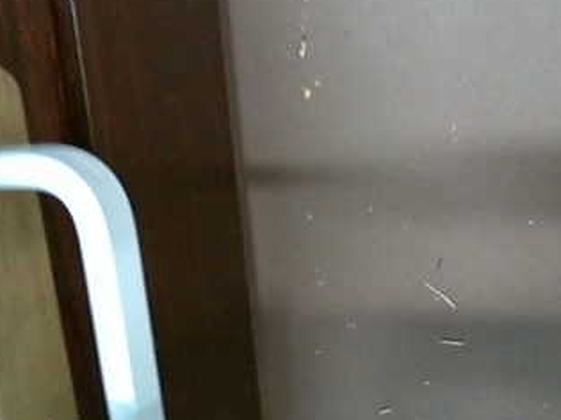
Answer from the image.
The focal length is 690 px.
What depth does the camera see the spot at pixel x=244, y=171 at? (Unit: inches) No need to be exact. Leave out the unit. 13
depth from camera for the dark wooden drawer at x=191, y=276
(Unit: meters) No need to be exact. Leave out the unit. 0.27
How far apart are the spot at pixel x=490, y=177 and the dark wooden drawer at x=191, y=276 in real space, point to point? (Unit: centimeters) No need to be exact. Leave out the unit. 13
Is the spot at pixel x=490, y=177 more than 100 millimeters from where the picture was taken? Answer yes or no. yes
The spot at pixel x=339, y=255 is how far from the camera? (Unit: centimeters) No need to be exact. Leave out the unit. 32
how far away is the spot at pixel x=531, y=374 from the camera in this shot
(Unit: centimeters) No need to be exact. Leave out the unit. 30
